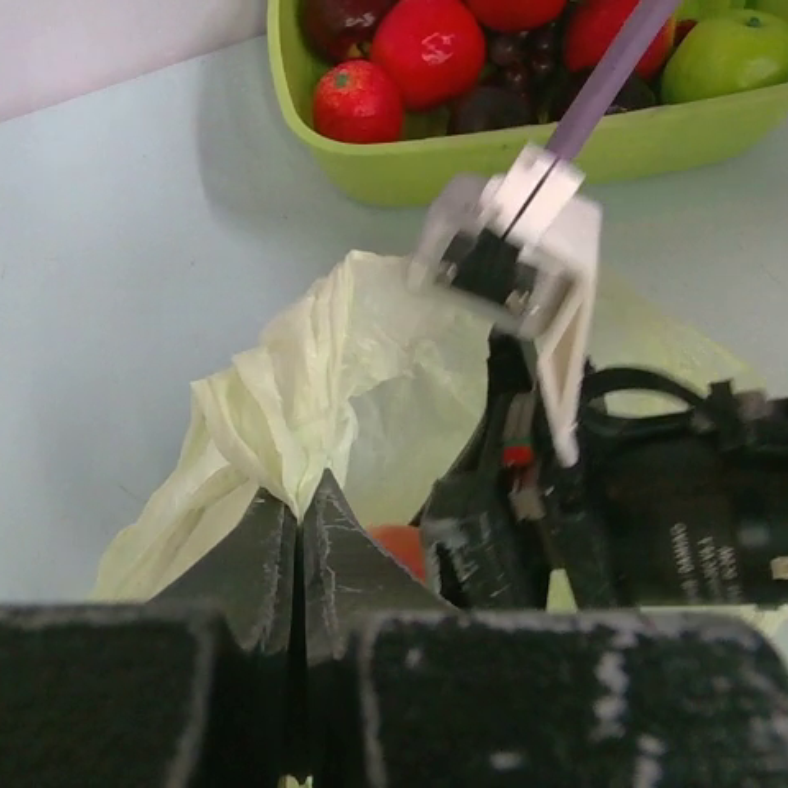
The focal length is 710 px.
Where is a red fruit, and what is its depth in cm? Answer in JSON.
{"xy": [357, 105], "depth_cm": 47.6}
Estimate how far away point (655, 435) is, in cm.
20.0
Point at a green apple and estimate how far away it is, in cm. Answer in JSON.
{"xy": [734, 56], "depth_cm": 43.3}
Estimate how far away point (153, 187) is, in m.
0.55
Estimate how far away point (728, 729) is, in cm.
3.1
